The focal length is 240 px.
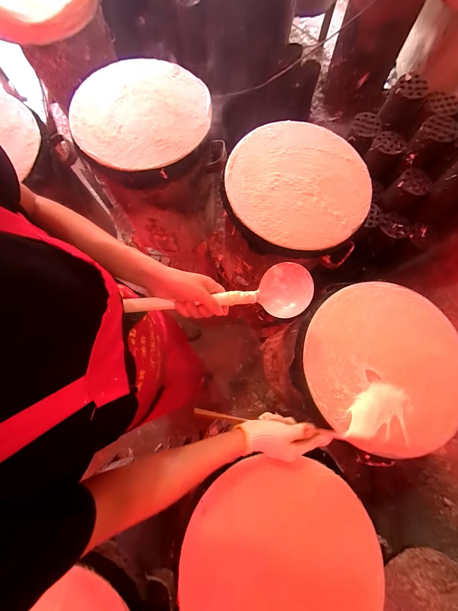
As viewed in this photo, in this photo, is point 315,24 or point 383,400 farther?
point 315,24

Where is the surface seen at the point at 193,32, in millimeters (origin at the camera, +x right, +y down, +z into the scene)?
(-140, -1080, 950)

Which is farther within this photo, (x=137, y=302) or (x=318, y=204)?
(x=318, y=204)

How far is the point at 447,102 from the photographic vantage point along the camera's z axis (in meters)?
0.721

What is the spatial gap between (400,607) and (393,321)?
0.752 metres

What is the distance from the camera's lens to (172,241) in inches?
36.84

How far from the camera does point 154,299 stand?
0.366 meters

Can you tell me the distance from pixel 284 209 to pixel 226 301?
33.0 cm

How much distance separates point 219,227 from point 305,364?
1097mm

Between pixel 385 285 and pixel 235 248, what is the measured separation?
42.5cm

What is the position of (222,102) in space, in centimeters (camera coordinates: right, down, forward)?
(-3.5, -101.6, 120.3)

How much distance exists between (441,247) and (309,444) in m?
1.056

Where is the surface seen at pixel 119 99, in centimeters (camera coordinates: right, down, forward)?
(-29.8, -56.1, 65.3)

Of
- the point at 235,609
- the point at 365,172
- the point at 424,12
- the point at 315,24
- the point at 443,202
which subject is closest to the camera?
the point at 235,609

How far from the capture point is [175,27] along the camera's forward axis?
3.088 feet

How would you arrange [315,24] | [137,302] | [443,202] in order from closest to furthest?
[137,302] → [443,202] → [315,24]

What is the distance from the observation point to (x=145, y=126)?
63.2cm

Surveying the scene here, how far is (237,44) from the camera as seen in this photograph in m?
1.017

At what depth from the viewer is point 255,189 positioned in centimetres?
60.7

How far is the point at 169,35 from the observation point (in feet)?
3.149

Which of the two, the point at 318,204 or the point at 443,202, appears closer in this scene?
the point at 318,204

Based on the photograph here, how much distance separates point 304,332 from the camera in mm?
555

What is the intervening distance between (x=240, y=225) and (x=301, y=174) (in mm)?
206
